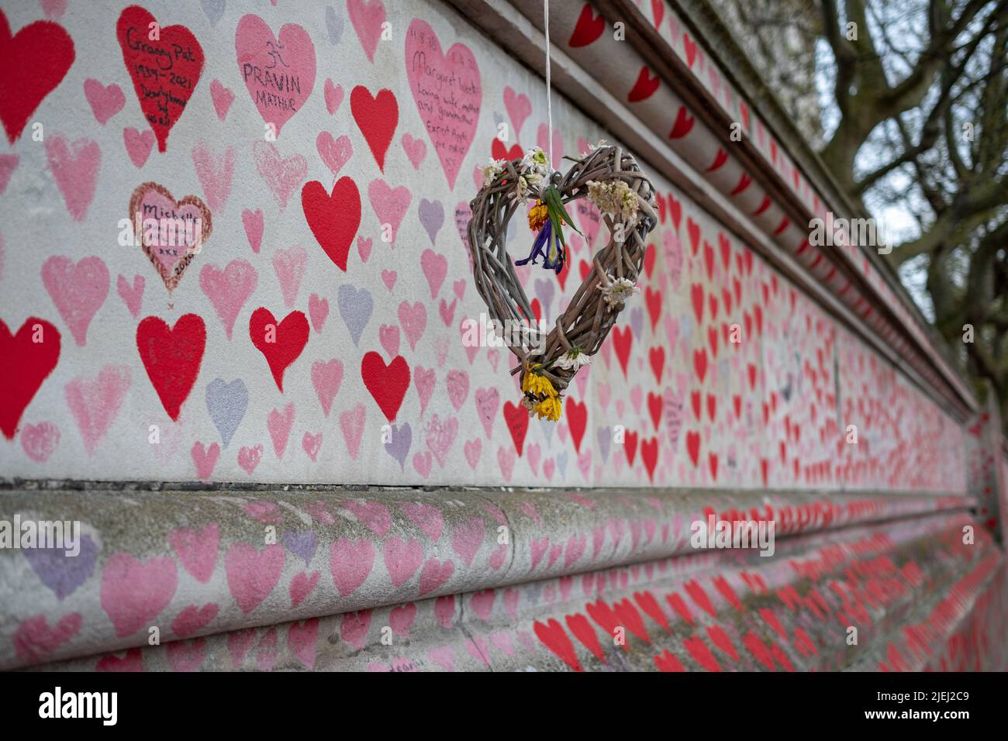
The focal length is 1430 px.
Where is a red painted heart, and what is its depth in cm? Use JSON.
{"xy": [160, 69], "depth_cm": 116.3}
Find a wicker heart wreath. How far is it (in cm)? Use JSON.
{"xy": [550, 221], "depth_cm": 132.6}
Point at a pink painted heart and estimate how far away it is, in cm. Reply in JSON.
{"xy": [447, 91], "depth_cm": 155.1}
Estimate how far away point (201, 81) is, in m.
1.200
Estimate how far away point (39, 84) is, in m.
1.077
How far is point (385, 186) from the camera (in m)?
1.426
